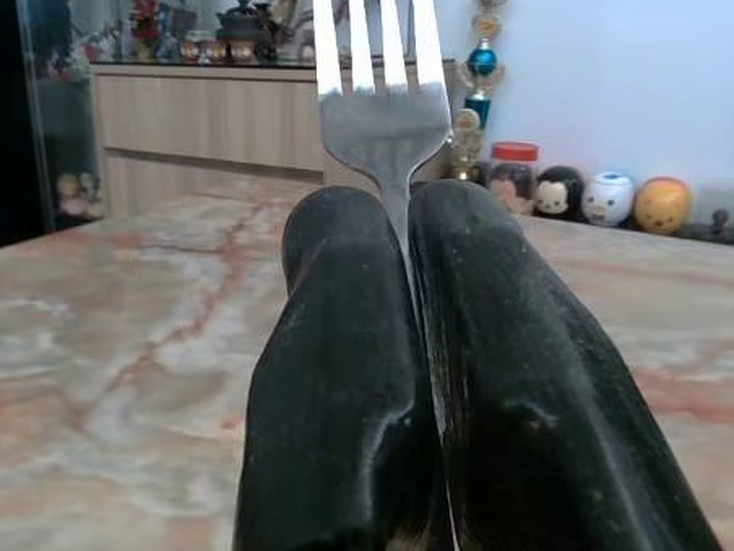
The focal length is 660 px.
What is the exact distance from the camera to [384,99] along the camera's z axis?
4.49 inches

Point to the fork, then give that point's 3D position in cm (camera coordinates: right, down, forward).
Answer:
(385, 125), at (0.3, -2.6, 11.2)

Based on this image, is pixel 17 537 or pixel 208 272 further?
pixel 208 272

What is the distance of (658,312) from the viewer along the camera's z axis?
22.86 inches

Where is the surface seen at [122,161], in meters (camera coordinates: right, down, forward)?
(-0.521, -0.242, 1.347)

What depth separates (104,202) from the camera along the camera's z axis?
4.533 ft

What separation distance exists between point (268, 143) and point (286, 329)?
1.13 m

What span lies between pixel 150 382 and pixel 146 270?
0.23m

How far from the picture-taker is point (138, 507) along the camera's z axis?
0.32m

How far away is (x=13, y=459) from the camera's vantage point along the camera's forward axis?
1.158 ft

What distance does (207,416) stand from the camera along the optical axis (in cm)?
40.0

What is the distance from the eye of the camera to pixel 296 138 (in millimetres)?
1135

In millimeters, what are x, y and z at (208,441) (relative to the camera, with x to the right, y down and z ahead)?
(-92, 95, 376)

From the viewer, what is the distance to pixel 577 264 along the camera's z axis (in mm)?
705

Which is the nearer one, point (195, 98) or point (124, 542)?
point (124, 542)

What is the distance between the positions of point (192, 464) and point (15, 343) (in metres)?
0.21

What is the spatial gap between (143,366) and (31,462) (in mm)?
114
